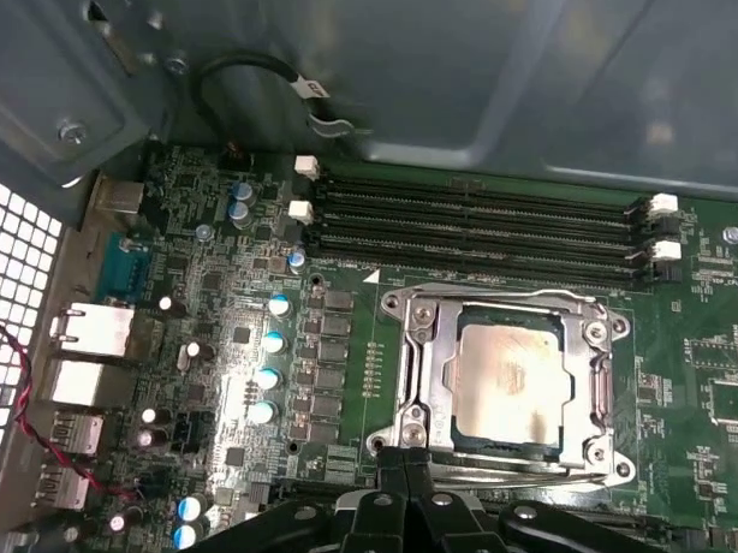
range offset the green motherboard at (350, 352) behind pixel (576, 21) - 57 mm
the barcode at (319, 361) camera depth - Not found
